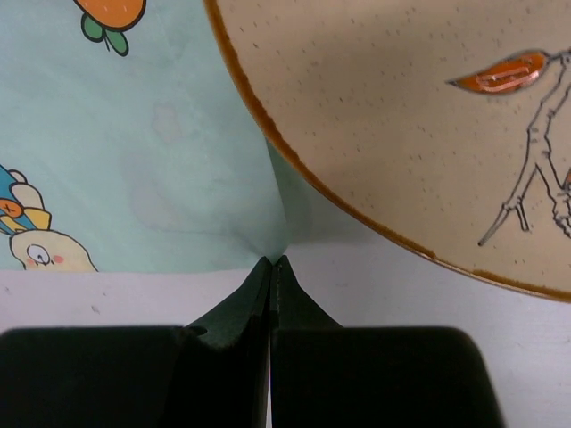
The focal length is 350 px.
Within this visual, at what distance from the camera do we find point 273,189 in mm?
145

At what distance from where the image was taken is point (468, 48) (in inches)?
3.62

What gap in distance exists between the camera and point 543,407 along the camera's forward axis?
0.571 feet

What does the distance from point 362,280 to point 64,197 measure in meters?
0.159

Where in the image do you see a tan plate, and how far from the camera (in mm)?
(401, 116), 103 mm

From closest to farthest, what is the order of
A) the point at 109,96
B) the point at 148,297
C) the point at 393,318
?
the point at 109,96
the point at 393,318
the point at 148,297

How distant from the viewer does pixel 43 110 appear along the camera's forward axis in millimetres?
156

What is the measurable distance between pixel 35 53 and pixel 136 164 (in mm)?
57

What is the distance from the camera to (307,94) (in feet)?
0.327

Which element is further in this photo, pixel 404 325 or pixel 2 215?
pixel 2 215

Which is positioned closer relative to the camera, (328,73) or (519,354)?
(328,73)

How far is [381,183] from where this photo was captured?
10.7cm

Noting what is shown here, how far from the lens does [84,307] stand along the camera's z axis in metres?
0.260

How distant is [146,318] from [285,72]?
206 mm

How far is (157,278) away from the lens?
209 millimetres

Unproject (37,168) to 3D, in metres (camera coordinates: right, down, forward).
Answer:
(-0.127, -0.024, 0.177)

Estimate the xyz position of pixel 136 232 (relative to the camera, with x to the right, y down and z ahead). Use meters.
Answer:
(-0.080, 0.008, 0.188)

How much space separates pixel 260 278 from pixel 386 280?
0.068 meters
